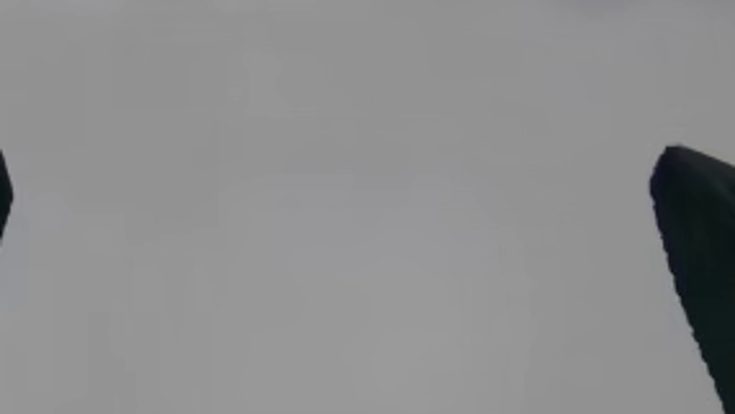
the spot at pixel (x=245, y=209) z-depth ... 31.9 cm
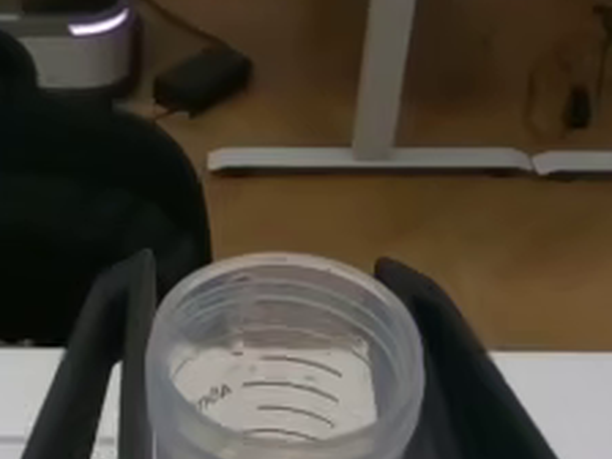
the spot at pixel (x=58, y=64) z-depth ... 177.1 cm
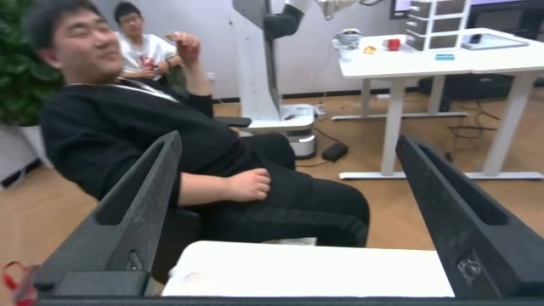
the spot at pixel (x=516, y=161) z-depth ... 179.9 cm
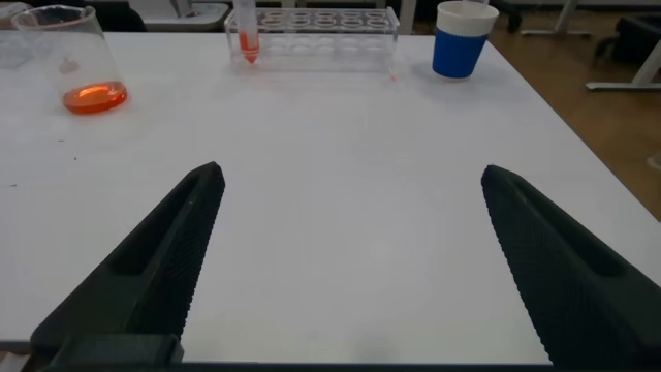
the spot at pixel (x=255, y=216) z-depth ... 30.1 cm
